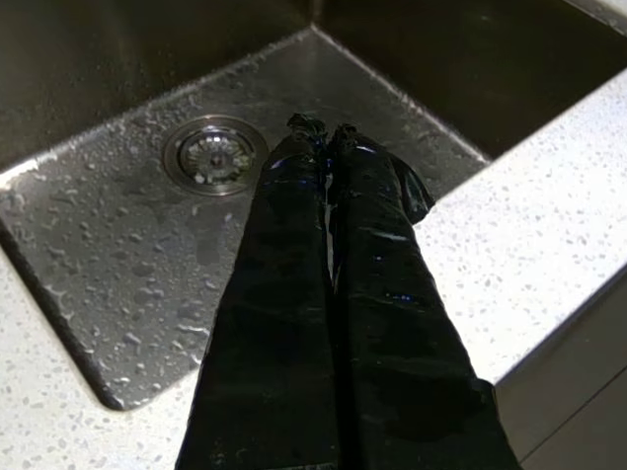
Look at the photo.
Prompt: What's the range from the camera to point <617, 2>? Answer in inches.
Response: Along the camera's viewing axis, point <617, 2> is 21.6 in out.

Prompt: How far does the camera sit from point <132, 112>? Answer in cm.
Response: Measured from the camera, point <132, 112> is 66.2 cm away.

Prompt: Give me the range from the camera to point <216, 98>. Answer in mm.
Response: The z-distance from the camera to point <216, 98> is 700 mm.

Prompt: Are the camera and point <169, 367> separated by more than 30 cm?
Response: Yes.

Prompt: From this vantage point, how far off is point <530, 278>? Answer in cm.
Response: Point <530, 278> is at a depth of 38.5 cm.

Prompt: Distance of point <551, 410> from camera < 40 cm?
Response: No.

